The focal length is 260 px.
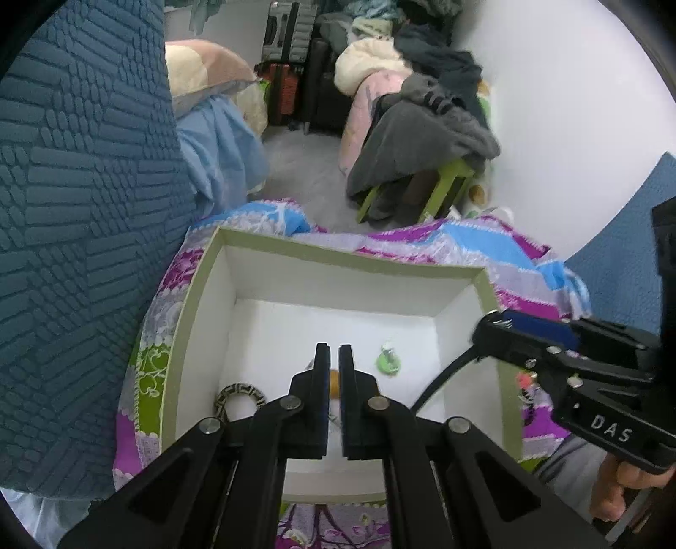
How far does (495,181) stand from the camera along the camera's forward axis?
0.776 m

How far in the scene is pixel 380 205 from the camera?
932mm

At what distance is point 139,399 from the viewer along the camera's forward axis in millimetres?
124

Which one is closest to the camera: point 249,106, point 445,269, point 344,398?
point 344,398

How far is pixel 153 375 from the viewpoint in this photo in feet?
0.449

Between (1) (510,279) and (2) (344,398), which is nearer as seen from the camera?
(2) (344,398)

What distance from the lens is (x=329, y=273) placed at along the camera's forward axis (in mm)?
224

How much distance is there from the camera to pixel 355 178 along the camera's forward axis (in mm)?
921

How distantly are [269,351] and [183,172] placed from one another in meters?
0.226

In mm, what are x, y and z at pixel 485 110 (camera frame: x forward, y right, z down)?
(720, 599, -681)

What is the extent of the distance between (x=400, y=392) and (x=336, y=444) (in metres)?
0.086

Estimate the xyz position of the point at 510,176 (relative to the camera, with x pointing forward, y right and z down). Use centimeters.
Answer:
(69.4, 61.9, -37.1)

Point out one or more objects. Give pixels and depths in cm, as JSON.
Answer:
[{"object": "green pendant", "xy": [388, 359], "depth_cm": 26.5}]

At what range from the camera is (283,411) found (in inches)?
2.97

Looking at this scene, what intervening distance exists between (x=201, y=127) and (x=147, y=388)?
346 millimetres

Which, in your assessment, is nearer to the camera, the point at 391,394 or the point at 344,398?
the point at 344,398

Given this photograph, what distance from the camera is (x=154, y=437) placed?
11.2 centimetres

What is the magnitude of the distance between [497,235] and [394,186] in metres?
0.523
